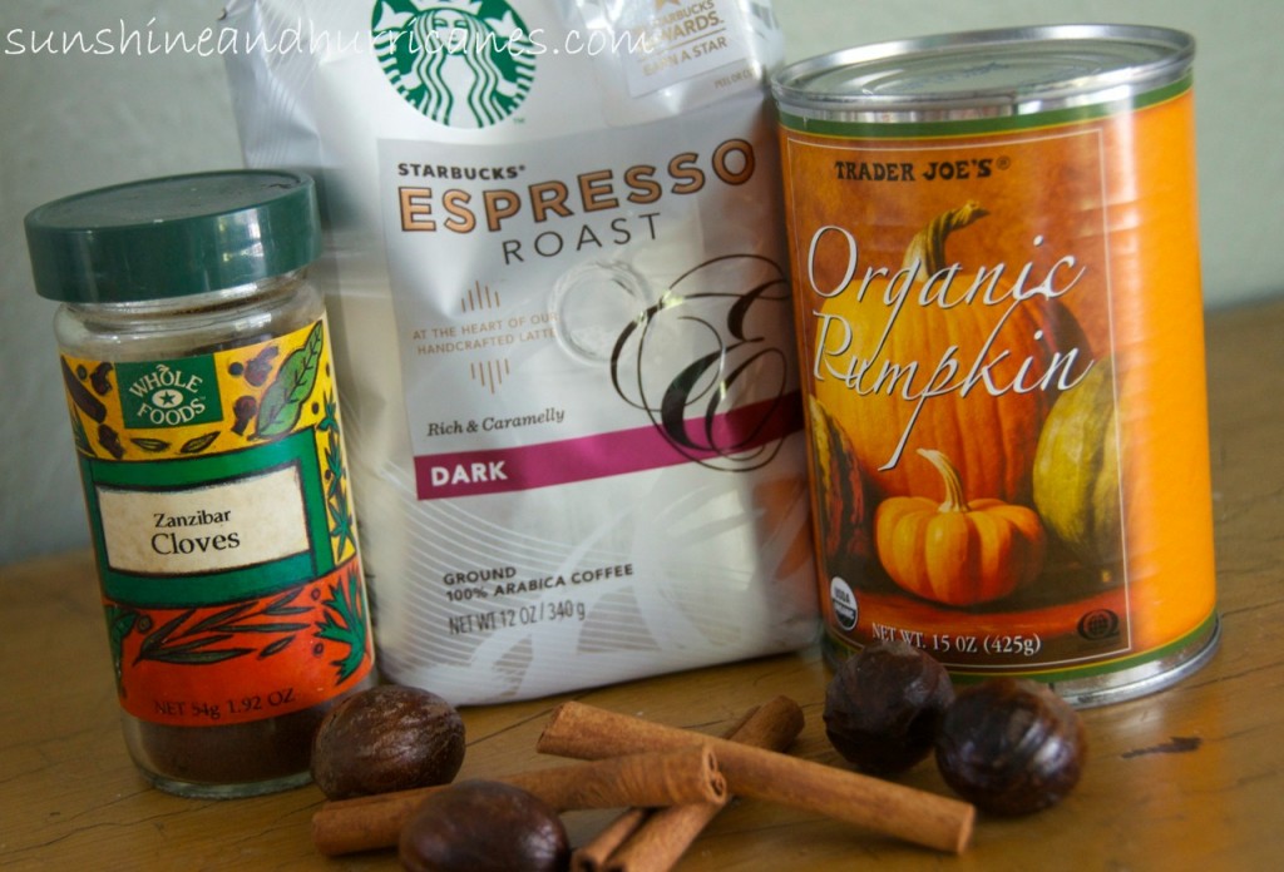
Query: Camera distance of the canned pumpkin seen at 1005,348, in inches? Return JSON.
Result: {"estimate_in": 15.9}
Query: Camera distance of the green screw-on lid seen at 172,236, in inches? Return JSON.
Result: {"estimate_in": 15.5}
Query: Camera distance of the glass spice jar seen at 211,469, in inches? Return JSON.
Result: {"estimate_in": 16.0}
